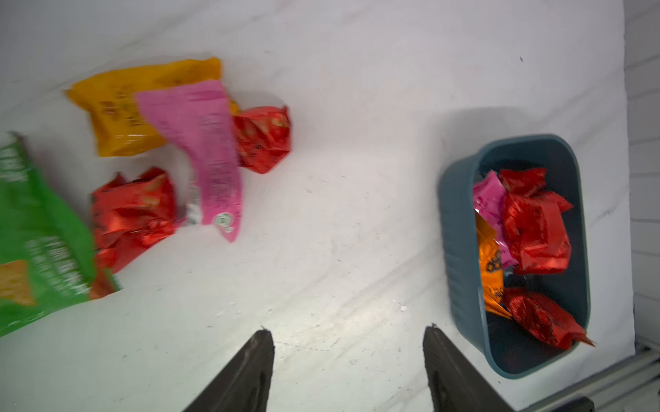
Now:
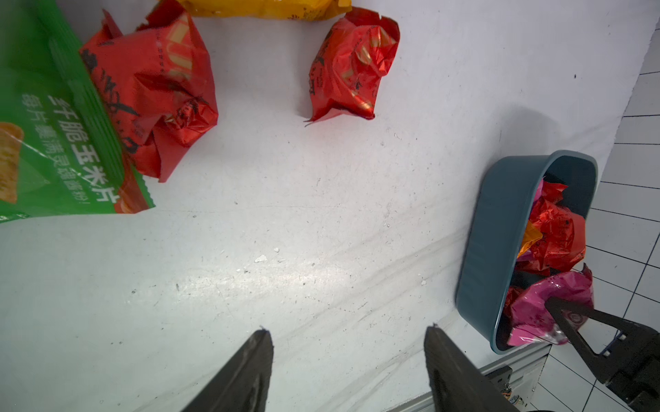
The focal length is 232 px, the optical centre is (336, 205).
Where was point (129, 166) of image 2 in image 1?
[98, 265]
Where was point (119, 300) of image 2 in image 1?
[115, 364]
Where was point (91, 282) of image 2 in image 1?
[94, 352]
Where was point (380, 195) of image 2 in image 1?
[321, 235]
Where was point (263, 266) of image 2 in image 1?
[224, 319]
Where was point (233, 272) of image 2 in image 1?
[199, 328]
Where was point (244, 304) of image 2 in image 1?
[214, 355]
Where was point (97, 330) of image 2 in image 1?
[102, 390]
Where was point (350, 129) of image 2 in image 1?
[273, 188]
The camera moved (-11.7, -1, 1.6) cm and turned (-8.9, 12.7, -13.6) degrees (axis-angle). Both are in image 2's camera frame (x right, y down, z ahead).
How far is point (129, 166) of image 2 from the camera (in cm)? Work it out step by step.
Same point in image 1: (98, 265)
Lens distortion: small
With the camera's turn undone = (98, 265) rotated by (8.9, -12.7, 13.6) degrees = (-44, 159)
Shift in x = -44 − 129 = -173 px
Pixels from centre = -44 − 336 = -380 px
Depth = (focal length × move right − pixels from centre × move ahead) ÷ shift = (232 × (-11.7) − (-380) × 1.6) ÷ (-173) = (-2714.4 − (-608)) ÷ (-173) = -2106.4 ÷ (-173) = 12.2 cm
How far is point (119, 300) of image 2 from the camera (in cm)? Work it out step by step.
Same point in image 1: (115, 364)
Lens distortion: small, but non-square pixels can throw off triangulation
Estimated depth ≈ 15.2 cm
